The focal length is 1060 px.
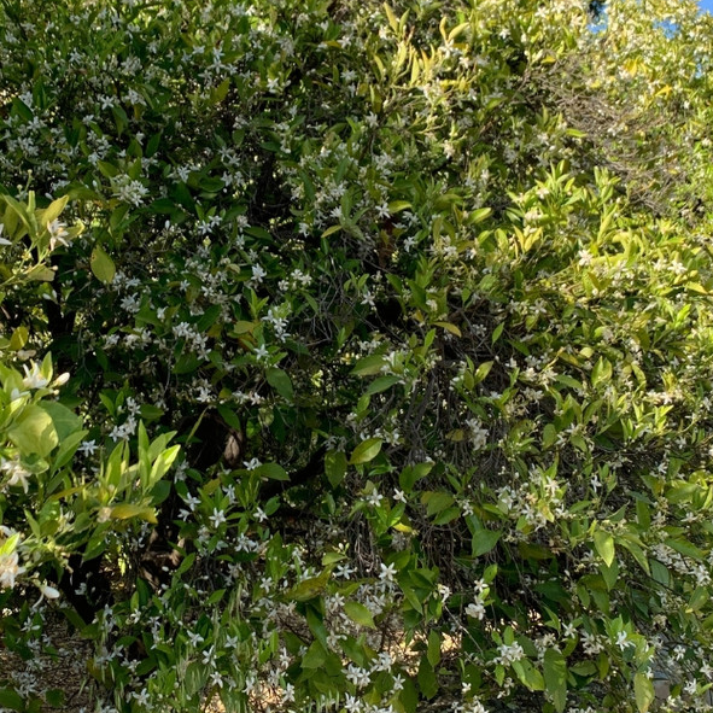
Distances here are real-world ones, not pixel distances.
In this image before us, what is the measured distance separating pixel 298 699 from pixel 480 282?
1.11 m

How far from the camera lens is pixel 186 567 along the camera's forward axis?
7.67ft

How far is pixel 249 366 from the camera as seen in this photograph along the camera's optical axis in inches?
102

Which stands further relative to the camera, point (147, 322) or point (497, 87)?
point (497, 87)

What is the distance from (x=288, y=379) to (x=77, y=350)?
60cm

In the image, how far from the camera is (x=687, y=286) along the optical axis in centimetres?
292

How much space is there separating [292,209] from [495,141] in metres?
0.73

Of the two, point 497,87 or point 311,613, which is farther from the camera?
point 497,87

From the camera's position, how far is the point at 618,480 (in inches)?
114

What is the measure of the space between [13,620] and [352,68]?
181cm

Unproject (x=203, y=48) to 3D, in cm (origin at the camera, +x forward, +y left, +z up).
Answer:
(295, 42, 83)

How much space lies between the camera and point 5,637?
2502mm

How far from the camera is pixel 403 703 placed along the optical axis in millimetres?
2573

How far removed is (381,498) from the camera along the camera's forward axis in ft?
8.15

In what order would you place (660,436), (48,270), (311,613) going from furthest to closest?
1. (660,436)
2. (311,613)
3. (48,270)

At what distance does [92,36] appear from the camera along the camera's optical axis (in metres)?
2.90

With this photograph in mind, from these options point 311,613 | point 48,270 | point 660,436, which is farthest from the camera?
point 660,436

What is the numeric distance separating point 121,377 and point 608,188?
1.48 metres

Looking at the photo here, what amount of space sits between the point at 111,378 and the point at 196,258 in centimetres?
38

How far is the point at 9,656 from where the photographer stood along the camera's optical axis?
4.65 m

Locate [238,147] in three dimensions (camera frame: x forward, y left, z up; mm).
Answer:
(3015, 334, 580)

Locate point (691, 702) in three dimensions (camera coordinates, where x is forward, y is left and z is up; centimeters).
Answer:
(284, -89, -93)
